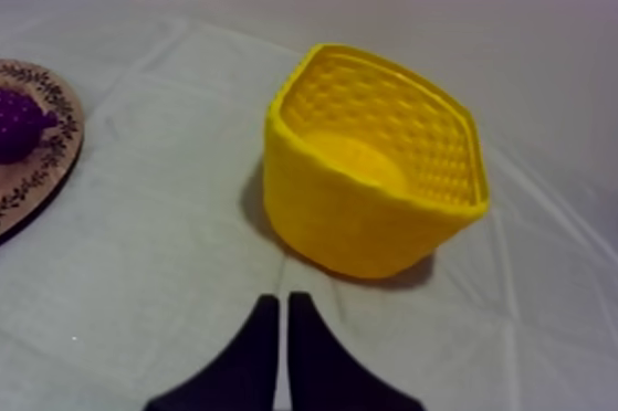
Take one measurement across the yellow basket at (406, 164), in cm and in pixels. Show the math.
Real span ~ 16.0 cm
Edge pixels: (270, 105), (459, 230)
Span in the image = sqrt((459 - 270)**2 + (230 - 105)**2) = 227 px
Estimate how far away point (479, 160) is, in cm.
35.4
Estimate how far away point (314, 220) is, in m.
0.306
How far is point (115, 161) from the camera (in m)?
0.355
